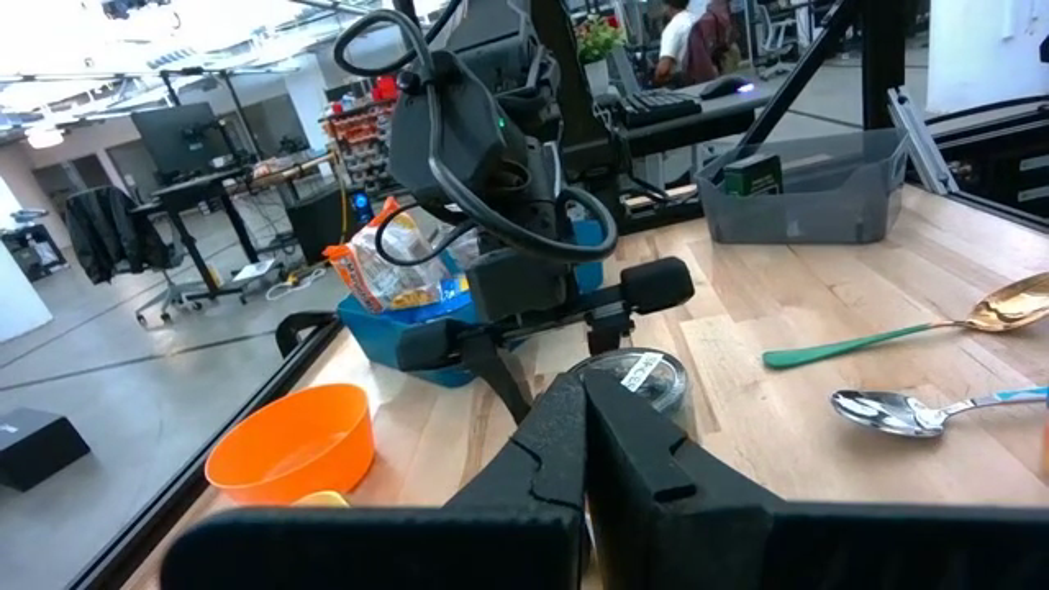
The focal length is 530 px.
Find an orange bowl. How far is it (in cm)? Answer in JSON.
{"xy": [253, 461], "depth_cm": 41.0}
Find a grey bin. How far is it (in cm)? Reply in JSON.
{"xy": [836, 207], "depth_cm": 52.0}
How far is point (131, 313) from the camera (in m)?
4.68
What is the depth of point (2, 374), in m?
4.03
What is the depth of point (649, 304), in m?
0.31
